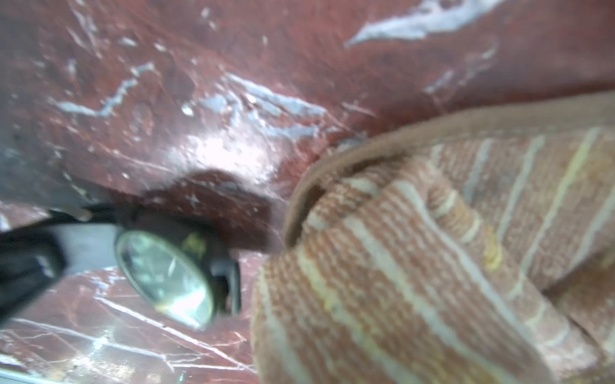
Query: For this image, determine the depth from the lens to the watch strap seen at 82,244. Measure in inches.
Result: That's 3 in.
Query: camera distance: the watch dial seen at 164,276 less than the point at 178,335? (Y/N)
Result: Y
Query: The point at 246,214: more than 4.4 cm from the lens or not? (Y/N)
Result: Y
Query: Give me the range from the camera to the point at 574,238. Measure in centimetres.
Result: I'd estimate 7 cm.
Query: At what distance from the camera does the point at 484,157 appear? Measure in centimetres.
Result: 6 cm.
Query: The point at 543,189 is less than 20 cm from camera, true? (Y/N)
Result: Y
